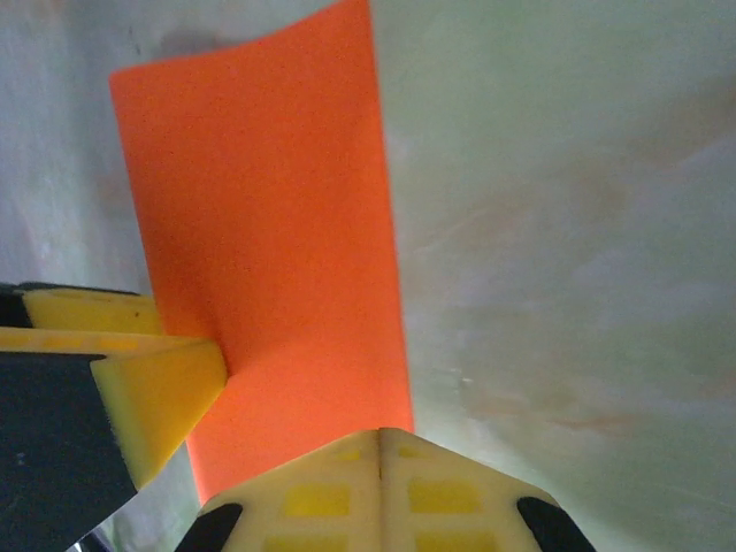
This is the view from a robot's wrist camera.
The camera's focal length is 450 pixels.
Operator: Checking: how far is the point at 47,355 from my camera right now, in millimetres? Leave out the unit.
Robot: 101
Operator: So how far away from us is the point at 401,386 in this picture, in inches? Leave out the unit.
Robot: 4.3
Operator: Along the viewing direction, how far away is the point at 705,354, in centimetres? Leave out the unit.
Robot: 6.7
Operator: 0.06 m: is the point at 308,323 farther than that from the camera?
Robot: Yep
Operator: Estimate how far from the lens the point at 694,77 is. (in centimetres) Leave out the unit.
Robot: 6.0
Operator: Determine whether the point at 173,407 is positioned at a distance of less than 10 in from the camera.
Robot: Yep
